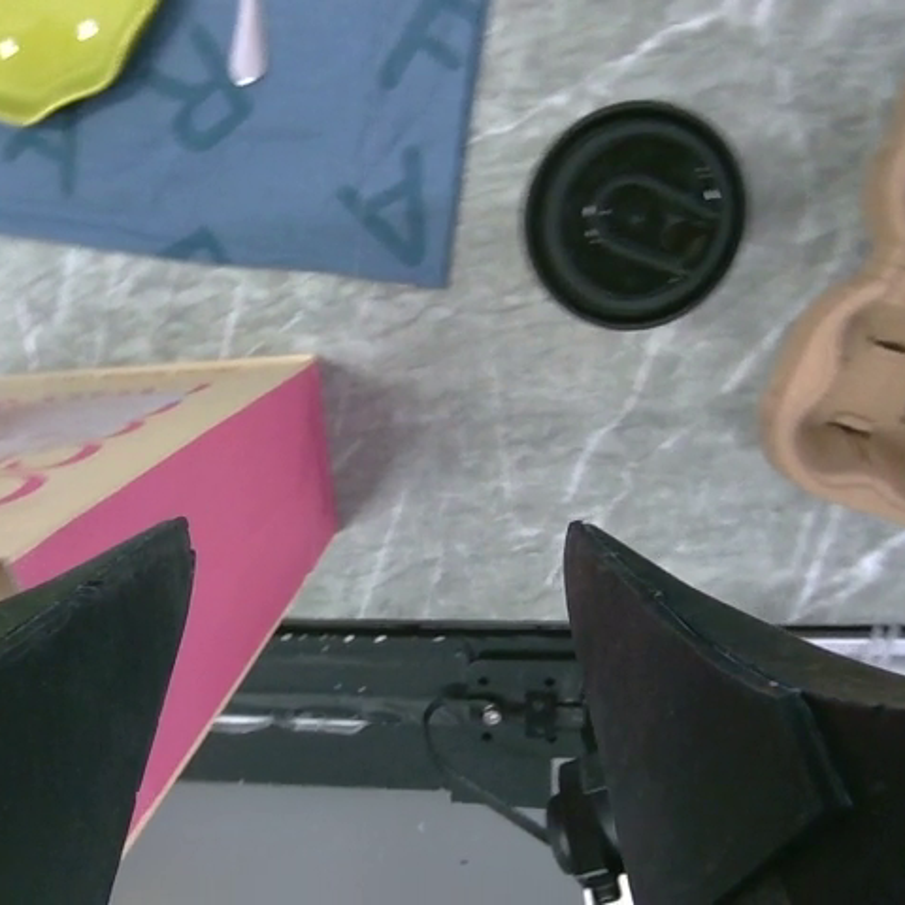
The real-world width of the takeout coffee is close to 8.5 cm.
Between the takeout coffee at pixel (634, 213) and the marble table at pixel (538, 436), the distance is 15.9 cm.
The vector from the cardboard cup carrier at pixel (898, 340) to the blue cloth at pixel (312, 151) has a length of 30.7 cm.
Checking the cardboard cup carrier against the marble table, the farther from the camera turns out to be the marble table.
